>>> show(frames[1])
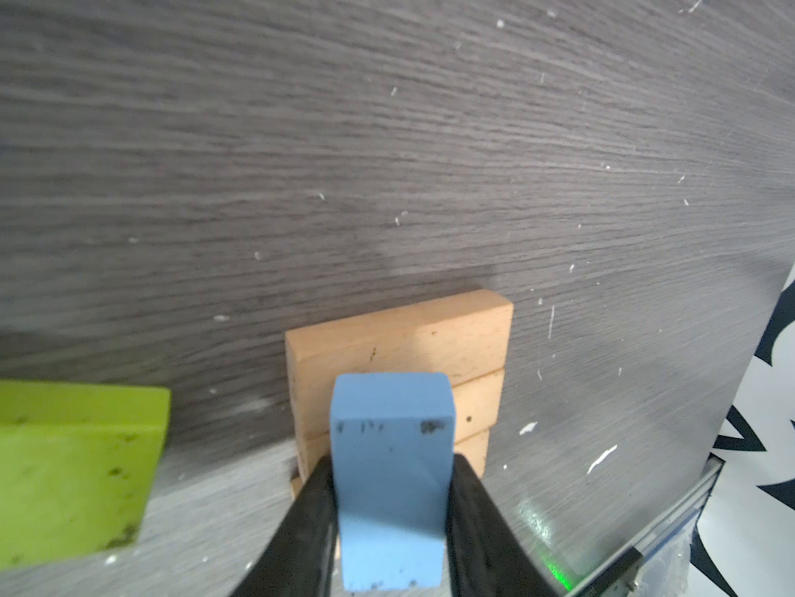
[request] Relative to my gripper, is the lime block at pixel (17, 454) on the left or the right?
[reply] left
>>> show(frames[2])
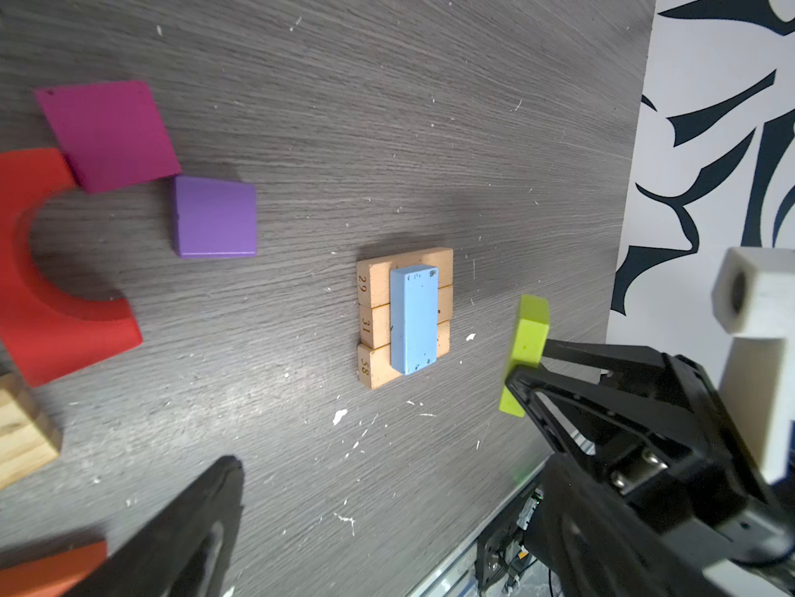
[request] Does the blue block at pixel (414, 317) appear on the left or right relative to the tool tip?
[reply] right
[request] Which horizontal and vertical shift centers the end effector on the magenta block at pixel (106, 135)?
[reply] left: 9.2 centimetres; up: 8.0 centimetres
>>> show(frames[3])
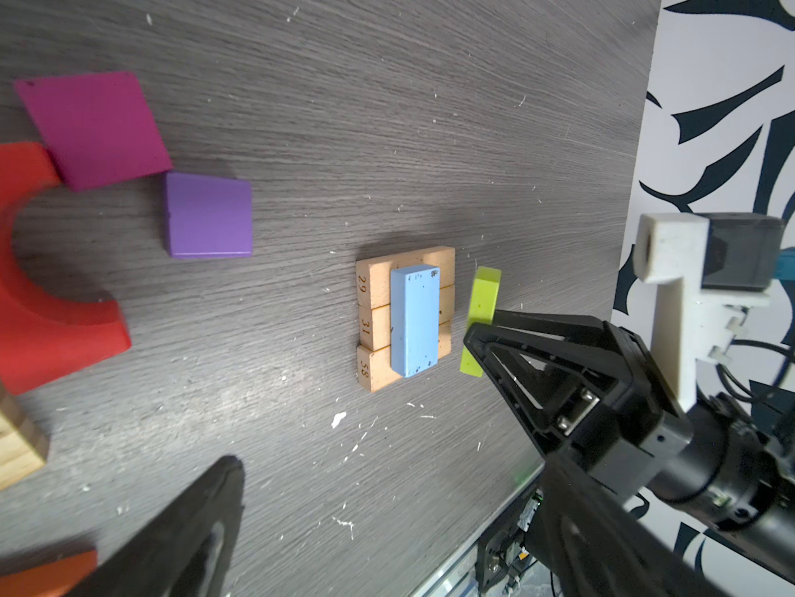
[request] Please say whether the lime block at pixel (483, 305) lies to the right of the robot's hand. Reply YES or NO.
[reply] YES
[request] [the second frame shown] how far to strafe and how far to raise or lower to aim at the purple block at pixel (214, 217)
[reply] left: 6.9 centimetres; up: 5.0 centimetres
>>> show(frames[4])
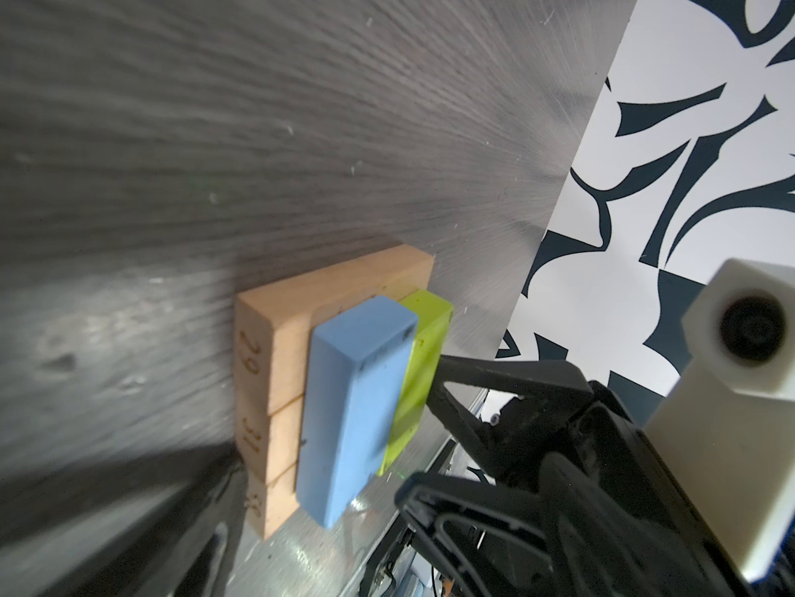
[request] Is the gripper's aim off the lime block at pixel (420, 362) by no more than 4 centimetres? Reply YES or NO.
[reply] YES
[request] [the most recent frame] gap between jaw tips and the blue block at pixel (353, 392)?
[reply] 3.1 centimetres
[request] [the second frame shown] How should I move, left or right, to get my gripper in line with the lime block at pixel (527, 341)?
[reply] right
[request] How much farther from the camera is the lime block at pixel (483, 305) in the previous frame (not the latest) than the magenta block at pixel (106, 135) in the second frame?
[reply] 9.0 centimetres
